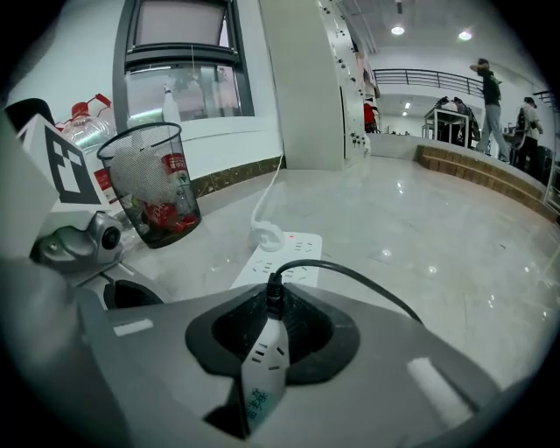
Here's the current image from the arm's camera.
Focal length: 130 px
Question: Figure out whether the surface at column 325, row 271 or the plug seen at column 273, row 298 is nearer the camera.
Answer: the plug seen at column 273, row 298

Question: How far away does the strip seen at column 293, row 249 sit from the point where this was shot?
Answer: 154 mm

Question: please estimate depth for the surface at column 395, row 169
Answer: 649 mm

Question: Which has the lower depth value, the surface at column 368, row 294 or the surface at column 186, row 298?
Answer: the surface at column 368, row 294

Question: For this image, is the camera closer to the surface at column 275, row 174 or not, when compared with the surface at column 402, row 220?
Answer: no

